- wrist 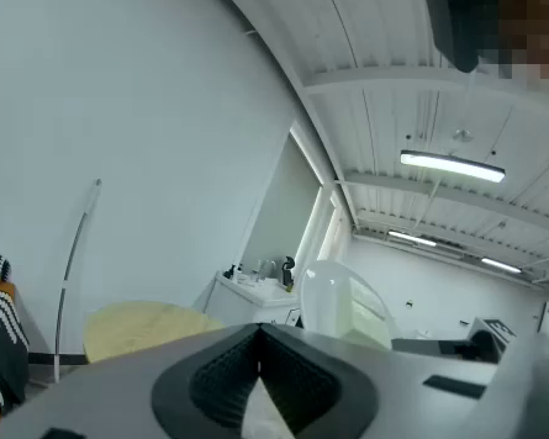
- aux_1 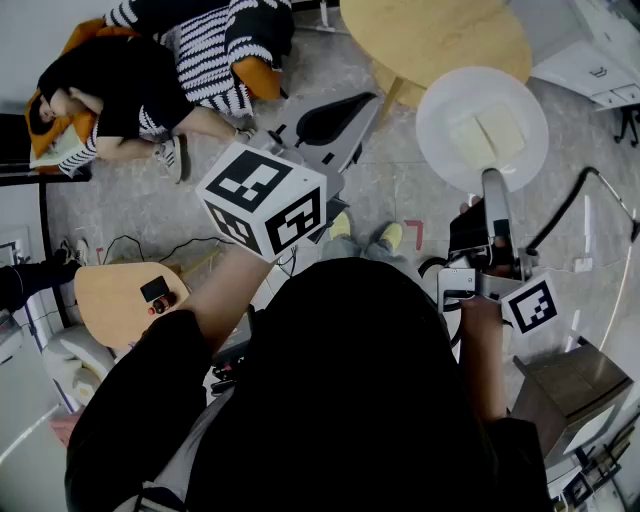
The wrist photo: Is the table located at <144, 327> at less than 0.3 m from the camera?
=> No
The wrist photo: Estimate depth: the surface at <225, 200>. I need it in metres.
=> Roughly 1.35 m
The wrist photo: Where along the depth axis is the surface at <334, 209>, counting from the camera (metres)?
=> Roughly 4.01 m
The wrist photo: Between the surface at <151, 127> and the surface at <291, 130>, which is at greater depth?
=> The surface at <291, 130>
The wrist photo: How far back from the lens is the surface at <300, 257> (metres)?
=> Roughly 3.06 m
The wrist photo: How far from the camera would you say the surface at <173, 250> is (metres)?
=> Roughly 1.06 m
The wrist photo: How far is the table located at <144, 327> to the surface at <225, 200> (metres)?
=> Roughly 1.02 m
